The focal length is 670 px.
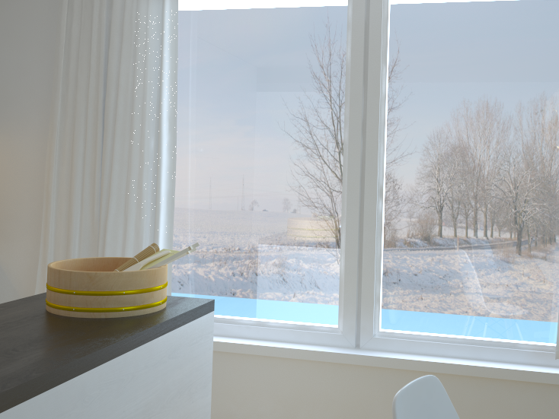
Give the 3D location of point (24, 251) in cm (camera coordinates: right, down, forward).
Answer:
(-141, 23, 386)

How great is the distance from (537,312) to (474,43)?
1324 mm

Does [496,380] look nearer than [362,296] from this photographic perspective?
Yes

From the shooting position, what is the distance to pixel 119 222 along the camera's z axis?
3.56 metres

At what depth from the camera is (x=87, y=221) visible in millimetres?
3646

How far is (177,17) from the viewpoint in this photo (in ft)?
11.5

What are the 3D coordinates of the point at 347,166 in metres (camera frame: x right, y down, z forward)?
(0.34, -0.21, 3.36)

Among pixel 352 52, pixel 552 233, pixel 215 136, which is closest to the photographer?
pixel 552 233

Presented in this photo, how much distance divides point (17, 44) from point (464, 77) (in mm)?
2472

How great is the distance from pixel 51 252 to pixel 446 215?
210cm

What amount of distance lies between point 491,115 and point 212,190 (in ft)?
4.88

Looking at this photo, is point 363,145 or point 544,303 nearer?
point 544,303

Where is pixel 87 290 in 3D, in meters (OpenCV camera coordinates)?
(-0.57, 0.24, 2.08)

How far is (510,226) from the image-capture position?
10.4 feet

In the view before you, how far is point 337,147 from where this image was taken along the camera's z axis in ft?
11.2

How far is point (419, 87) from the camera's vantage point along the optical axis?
3.27 meters

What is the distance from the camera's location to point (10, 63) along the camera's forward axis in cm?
385

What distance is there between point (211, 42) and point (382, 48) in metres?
0.93

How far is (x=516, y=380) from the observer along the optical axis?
10.2 ft

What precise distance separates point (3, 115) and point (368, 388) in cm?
249

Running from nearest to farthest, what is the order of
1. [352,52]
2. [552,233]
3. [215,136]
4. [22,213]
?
[552,233] → [352,52] → [215,136] → [22,213]

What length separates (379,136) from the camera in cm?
333
